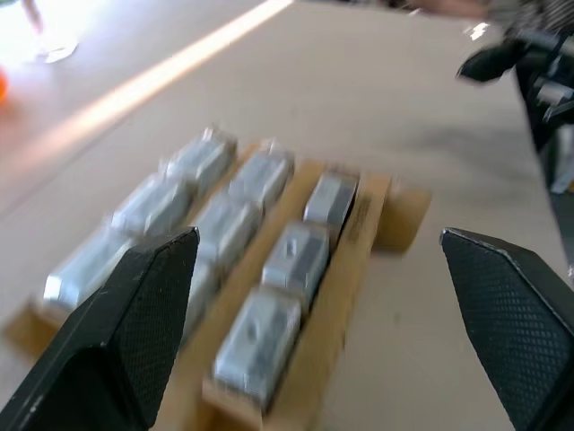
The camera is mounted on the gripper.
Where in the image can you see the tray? [343, 297]
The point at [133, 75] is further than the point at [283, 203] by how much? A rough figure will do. 202 millimeters.
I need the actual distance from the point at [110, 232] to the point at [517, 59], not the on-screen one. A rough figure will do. 317 millimeters.
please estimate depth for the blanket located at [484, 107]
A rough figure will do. I can't find the blanket in this picture.
